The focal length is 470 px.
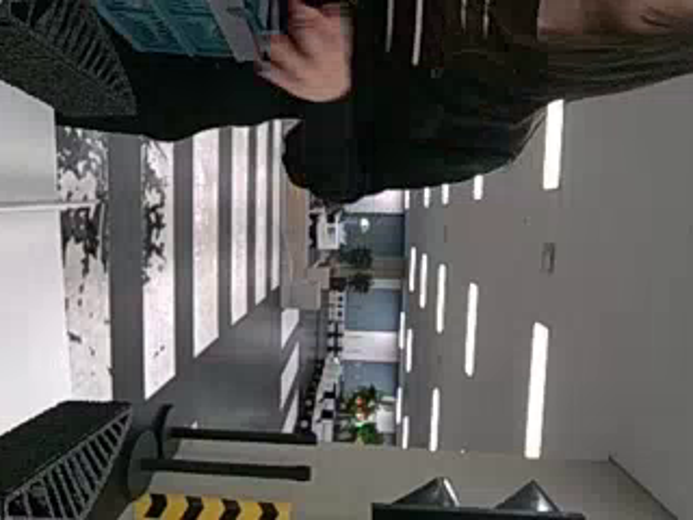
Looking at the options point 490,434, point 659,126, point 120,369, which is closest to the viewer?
point 120,369

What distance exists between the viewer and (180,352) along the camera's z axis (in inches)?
113.98

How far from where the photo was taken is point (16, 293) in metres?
0.462

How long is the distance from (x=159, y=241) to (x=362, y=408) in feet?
27.816

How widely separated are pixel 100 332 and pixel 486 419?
4.870m

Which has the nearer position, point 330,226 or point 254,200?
point 254,200

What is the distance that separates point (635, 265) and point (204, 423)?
3.012 meters

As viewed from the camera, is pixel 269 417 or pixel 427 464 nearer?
pixel 427 464

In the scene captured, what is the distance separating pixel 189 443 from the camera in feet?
9.608

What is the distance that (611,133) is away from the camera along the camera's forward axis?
3.134 metres

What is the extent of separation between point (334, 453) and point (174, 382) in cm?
107.4

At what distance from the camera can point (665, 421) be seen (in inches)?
98.76

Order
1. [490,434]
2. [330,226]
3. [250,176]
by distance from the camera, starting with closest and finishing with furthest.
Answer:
[250,176]
[490,434]
[330,226]

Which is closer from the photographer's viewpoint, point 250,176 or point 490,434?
point 250,176

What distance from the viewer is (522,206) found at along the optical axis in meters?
4.739

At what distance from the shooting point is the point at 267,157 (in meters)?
5.338

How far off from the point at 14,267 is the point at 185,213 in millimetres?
2532

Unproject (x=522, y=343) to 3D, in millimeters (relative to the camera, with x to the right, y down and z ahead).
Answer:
(1660, 790, 4569)

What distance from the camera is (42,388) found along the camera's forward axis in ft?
1.684

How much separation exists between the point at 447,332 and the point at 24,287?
26.354ft

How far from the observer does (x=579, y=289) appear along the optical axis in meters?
3.500

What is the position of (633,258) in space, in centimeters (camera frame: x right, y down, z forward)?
(166.2, -0.7, 283.7)

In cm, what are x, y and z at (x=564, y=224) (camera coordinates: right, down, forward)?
(168.9, -28.1, 377.7)
